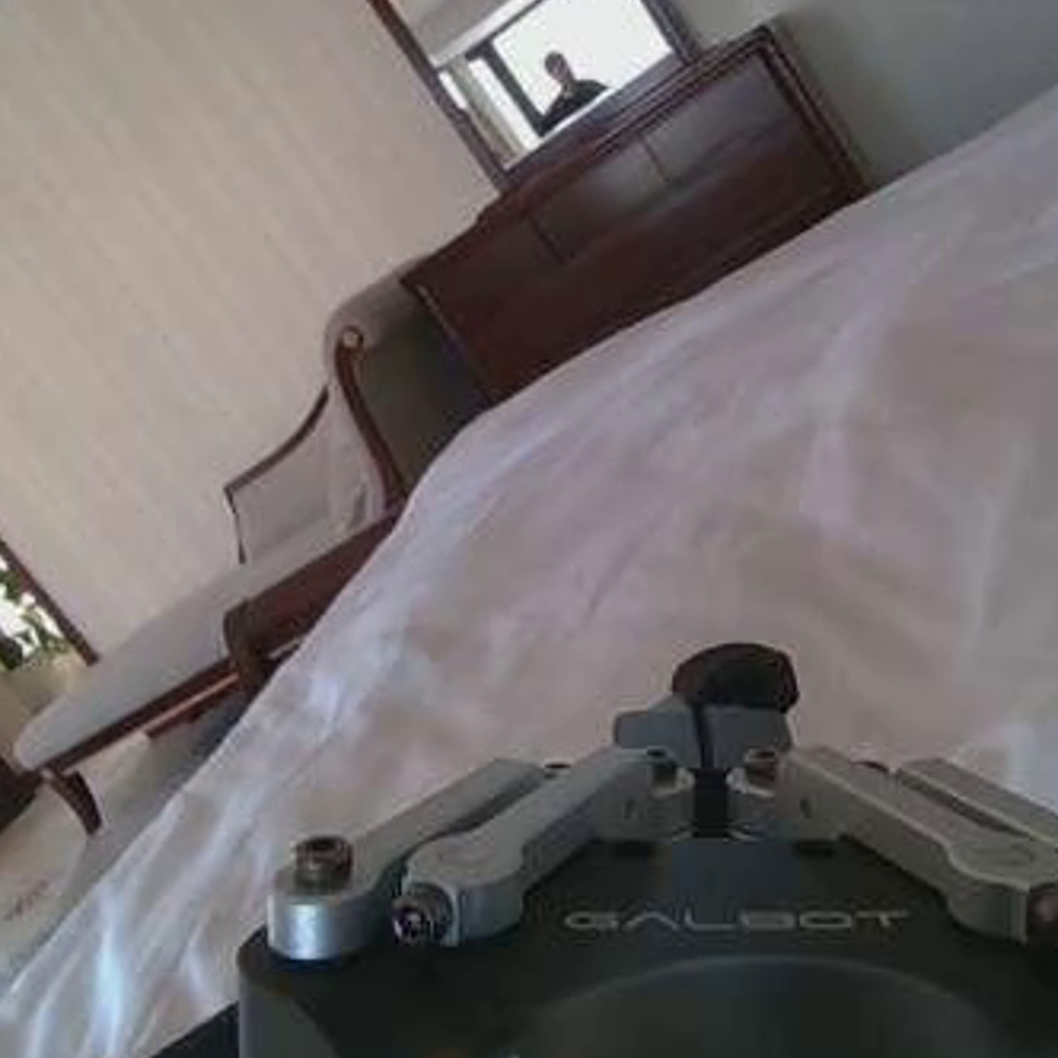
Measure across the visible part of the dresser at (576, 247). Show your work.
True size ≈ 114.6 cm
Opposite edges: (444, 327), (818, 103)
Size in the image = √((818 - 444)² + (327 - 103)²) = 436 px
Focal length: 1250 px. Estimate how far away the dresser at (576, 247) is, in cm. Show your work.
Distance from the camera = focal length × true size / size in the image = 1250 × 114.6 / 436 = 328.6 cm
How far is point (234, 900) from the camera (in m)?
0.71
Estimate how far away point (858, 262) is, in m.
1.20
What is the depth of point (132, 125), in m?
3.84
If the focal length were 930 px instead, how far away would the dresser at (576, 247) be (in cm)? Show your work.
Distance from the camera = focal length × true size / size in the image = 930 × 114.6 / 436 = 244.4 cm
